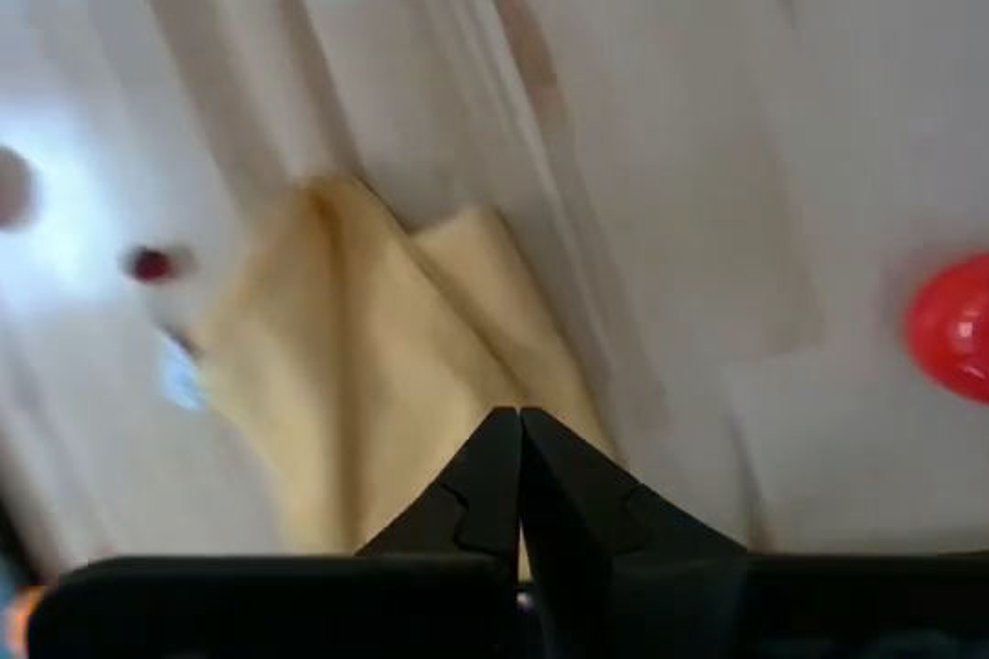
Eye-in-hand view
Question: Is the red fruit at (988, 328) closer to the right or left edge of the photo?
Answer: Right.

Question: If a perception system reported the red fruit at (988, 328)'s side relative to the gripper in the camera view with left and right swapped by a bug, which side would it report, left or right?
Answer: Left.

